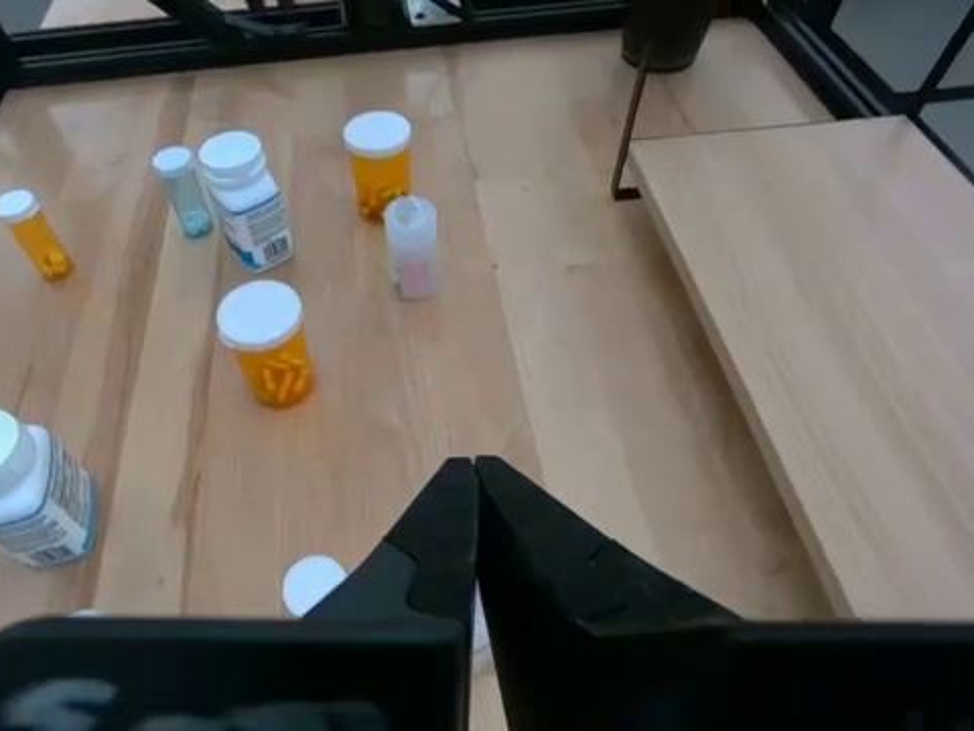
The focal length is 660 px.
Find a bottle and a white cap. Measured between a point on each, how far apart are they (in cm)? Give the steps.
Bottle: at (23, 488), depth ≈ 29.5 cm
White cap: at (262, 311), depth ≈ 34.7 cm
Gap across the image ≈ 12.9 cm
Depth gap = 34.7 − 29.5 = 5.2 cm
Distance = √(gap across the image² + depth gap²) = √(12.9² + 5.2²) = 13.9 cm
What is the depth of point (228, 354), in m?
0.415
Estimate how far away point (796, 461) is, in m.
0.303
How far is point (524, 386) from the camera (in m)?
0.388
